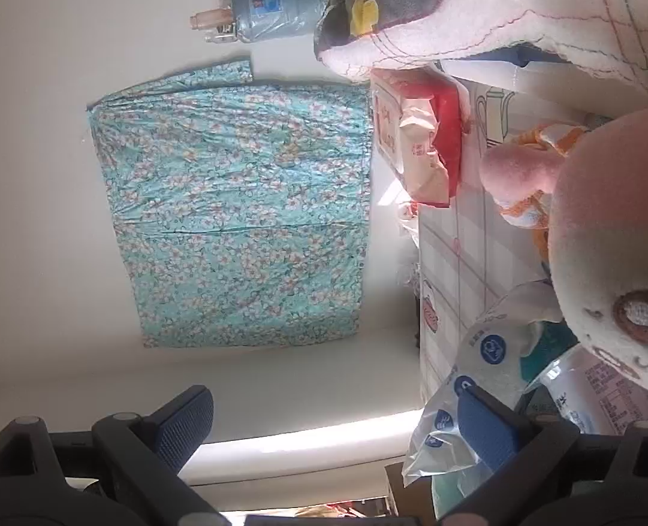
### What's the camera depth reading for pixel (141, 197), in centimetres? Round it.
Around 187 cm

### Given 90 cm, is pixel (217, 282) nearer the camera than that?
No

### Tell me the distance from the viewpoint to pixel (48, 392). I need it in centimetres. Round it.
Around 214 cm

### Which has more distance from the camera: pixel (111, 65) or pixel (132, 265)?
Pixel (132, 265)

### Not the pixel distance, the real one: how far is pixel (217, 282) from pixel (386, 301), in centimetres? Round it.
Around 82 cm

